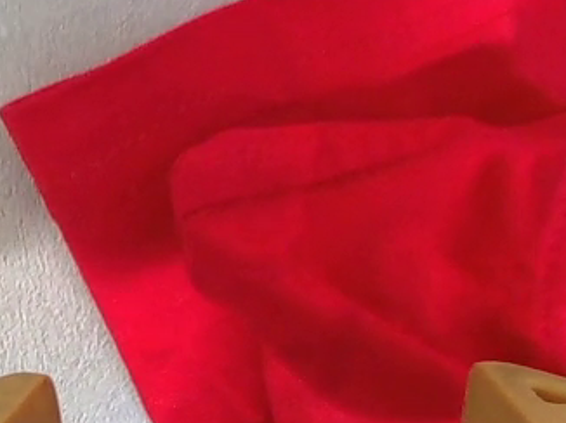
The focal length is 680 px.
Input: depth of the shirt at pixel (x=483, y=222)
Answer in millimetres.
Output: 107 mm.
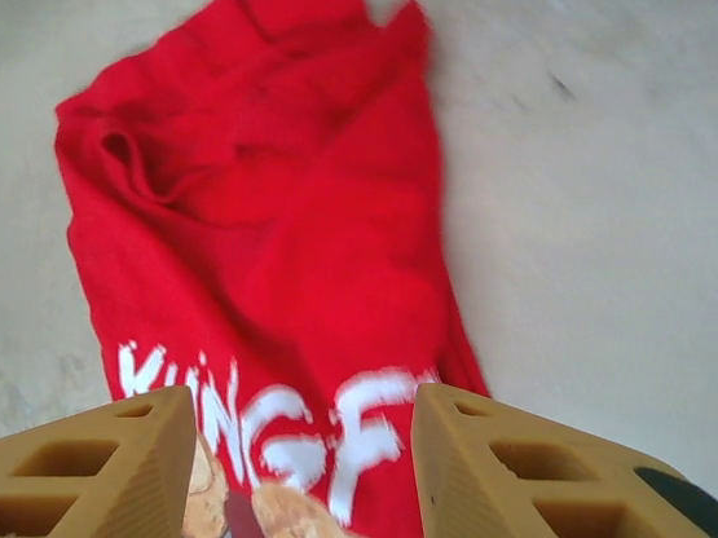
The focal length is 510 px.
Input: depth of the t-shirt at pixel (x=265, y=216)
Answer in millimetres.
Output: 270 mm.
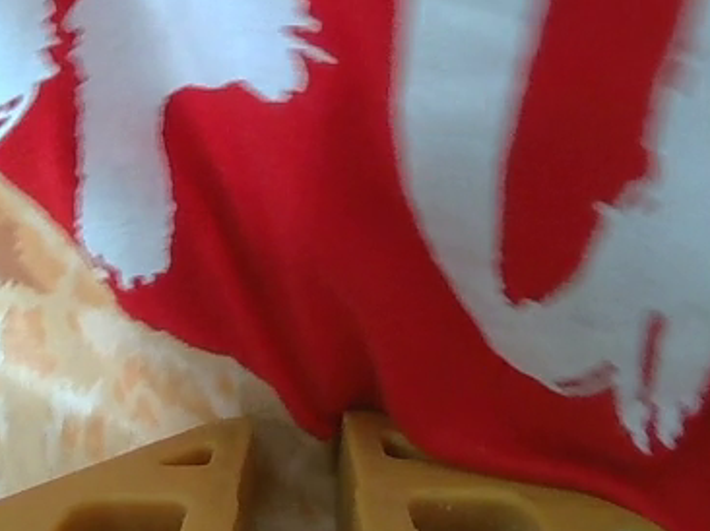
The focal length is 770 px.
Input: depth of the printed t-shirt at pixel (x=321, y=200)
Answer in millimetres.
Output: 76 mm.
